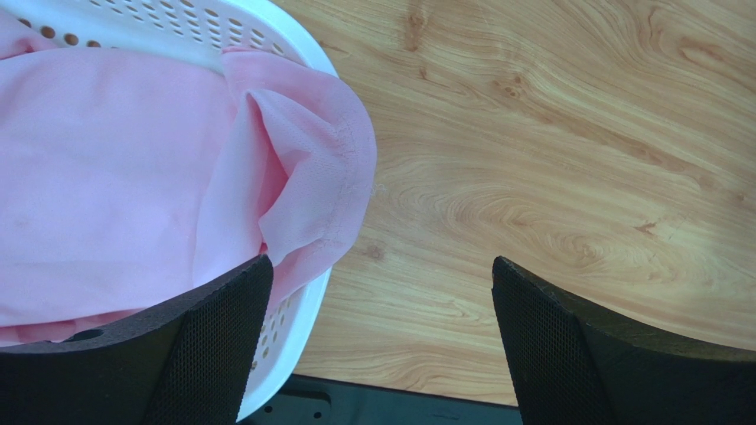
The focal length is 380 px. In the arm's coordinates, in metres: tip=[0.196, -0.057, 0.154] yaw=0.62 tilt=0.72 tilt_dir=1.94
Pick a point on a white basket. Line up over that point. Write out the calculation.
White basket: at (293, 310)
Spot straight below the gripper: (362, 237)
Offset right in the image: about -0.036 m
Offset up in the image: about -0.047 m
Image right, in the arm's axes = (cos(yaw), sin(yaw)) = (cos(0.62), sin(0.62)) = (0.814, 0.581)
Image up, in the arm's axes = (-sin(yaw), cos(yaw)) = (-0.581, 0.814)
Move = offset right * image right + offset up * image up = -0.036 * (0.814, 0.581) + (-0.047) * (-0.581, 0.814) = (-0.002, -0.059) m
Target = tip + move = (0.196, -0.057) + (-0.002, -0.059) = (0.194, -0.116) m
Length of the move = sqrt((-0.002)^2 + (-0.059)^2) = 0.059 m
Already lined up (within 0.02 m)? 0.059 >= 0.02, so no
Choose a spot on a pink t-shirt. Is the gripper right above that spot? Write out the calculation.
Pink t-shirt: at (116, 177)
Spot straight below the gripper: (362, 237)
Offset right in the image: about -0.138 m
Offset up in the image: about 0.026 m
Image right, in the arm's axes = (cos(yaw), sin(yaw)) = (cos(0.62), sin(0.62)) = (0.814, 0.581)
Image up, in the arm's axes = (-sin(yaw), cos(yaw)) = (-0.581, 0.814)
Move = offset right * image right + offset up * image up = -0.138 * (0.814, 0.581) + 0.026 * (-0.581, 0.814) = (-0.127, -0.059) m
Target = tip + move = (0.196, -0.057) + (-0.127, -0.059) = (0.069, -0.116) m
Length of the move = sqrt((-0.127)^2 + (-0.059)^2) = 0.140 m
Lined up (within 0.02 m)? 0.140 >= 0.02, so no
